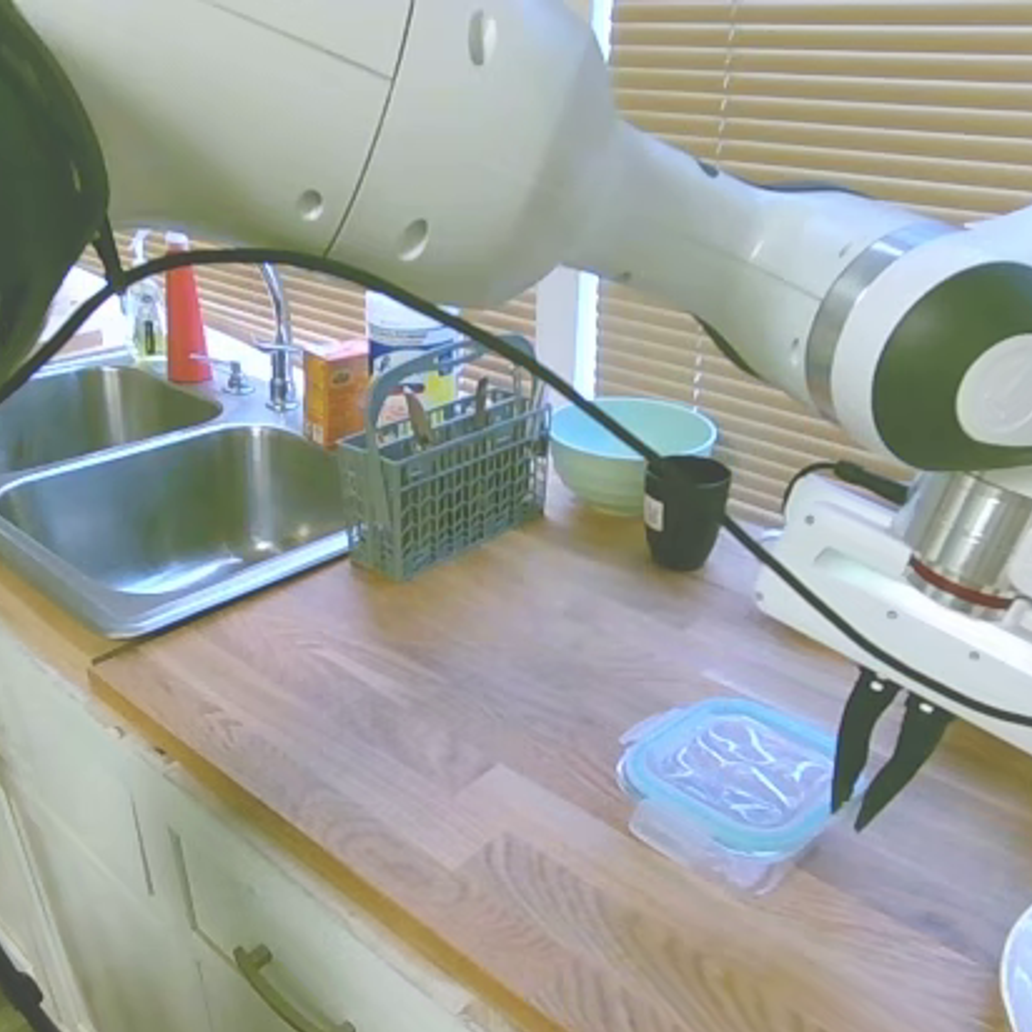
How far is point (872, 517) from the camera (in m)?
0.512
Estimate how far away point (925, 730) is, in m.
0.524
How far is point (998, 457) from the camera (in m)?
0.393
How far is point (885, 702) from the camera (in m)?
0.535
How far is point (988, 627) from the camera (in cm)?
48.6
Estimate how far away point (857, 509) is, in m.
0.518
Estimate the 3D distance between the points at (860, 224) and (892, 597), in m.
0.193
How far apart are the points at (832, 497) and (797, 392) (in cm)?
10.3
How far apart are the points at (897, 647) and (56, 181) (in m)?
0.444
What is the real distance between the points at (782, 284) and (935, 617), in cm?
19.0
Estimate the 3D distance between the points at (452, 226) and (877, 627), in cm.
34.2
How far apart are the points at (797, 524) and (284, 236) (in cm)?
34.4
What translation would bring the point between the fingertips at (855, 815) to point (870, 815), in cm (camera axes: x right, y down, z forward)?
0.2, -0.4, -1.8
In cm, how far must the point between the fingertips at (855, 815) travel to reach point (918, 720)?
8.1
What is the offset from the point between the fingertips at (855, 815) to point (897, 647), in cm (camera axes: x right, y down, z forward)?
0.0, -10.1, -5.9
